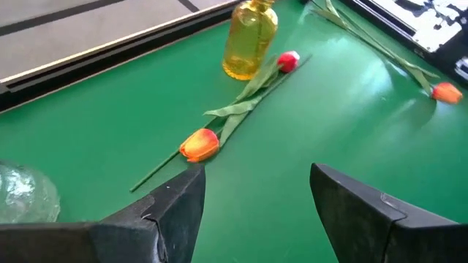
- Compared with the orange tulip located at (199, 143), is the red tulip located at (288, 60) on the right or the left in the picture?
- Right
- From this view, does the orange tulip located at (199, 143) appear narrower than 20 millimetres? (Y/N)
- N
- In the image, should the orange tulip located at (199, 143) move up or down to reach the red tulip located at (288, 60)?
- Up
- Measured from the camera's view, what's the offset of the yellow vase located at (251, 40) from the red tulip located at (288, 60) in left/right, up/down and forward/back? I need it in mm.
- Left 67 millimetres, up 4 millimetres and back 74 millimetres
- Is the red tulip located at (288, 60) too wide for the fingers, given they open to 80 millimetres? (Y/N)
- N
